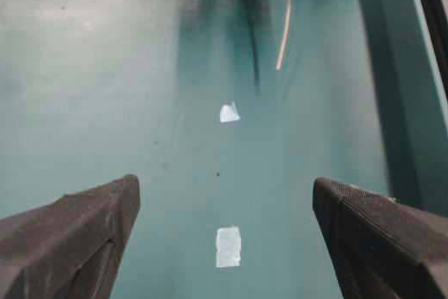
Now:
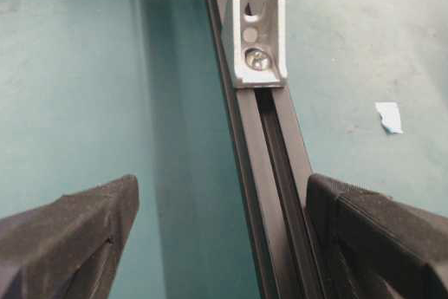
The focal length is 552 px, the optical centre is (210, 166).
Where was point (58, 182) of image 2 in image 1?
[308, 168]
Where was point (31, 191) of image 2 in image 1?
[288, 173]
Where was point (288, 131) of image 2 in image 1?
out of view
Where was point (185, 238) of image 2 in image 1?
hidden
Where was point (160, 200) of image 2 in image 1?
[392, 191]
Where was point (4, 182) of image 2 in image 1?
[266, 165]
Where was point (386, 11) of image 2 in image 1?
out of view
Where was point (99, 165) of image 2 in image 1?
[339, 158]
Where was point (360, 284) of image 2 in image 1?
on the gripper
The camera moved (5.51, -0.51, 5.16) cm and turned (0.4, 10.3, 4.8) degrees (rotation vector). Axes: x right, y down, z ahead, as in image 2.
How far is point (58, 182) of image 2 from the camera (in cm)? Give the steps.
Match in image 1: (308, 168)
Lens distortion: small
Corrected for the turn = (308, 168) rotated by (-0.4, -10.3, -4.8) degrees = (208, 168)
Parallax in x = 208 − 58 = 150 px
Pixels from centre = 208 − 210 = -2 px
Depth = (focal length × move right − pixels from centre × move ahead) ÷ parallax = (552 × 5.51 − (-2) × 5.16) ÷ 150 = (3041.52 − (-10.32)) ÷ 150 = 3051.84 ÷ 150 = 20.3 cm
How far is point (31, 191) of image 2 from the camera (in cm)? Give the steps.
Match in image 1: (288, 173)
Lens distortion: small
Corrected for the turn = (288, 173) rotated by (-0.4, -10.3, -4.8) degrees = (189, 174)
Parallax in x = 189 − 31 = 158 px
Pixels from centre = 189 − 210 = -21 px
Depth = (focal length × move right − pixels from centre × move ahead) ÷ parallax = (552 × 5.51 − (-21) × 5.16) ÷ 158 = (3041.52 − (-108.36)) ÷ 158 = 3149.88 ÷ 158 = 19.9 cm
